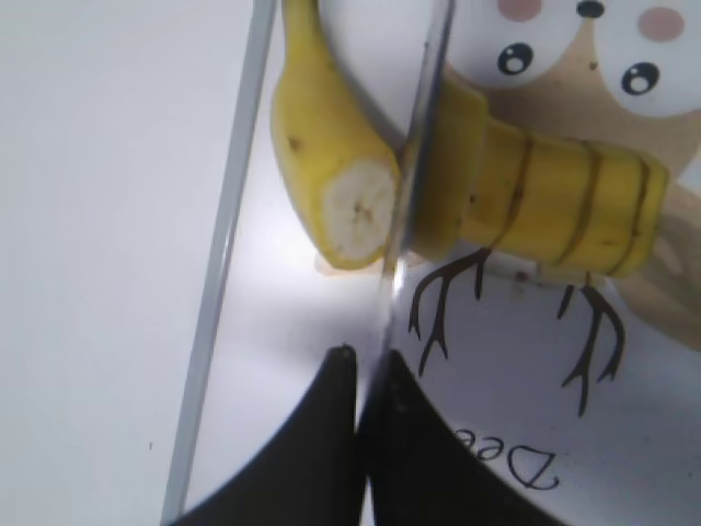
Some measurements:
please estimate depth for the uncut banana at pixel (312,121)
170 mm.
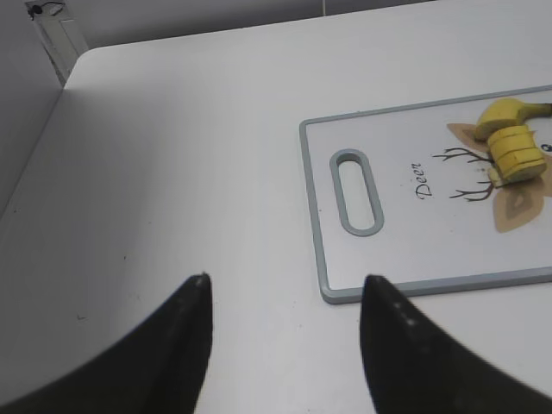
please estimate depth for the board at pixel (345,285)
354 mm.
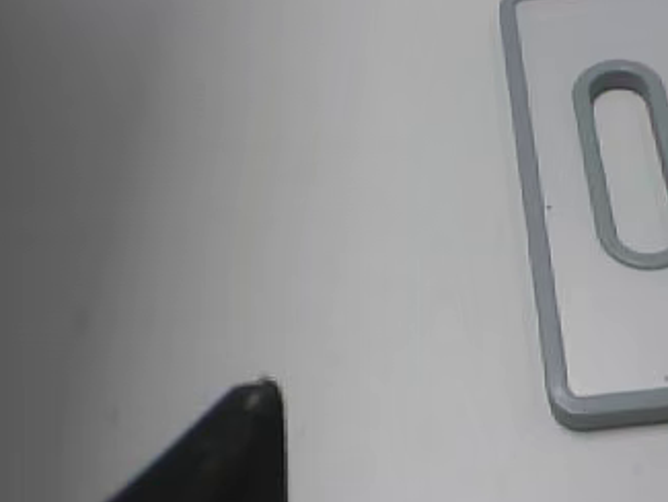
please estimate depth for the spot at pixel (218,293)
416 mm.
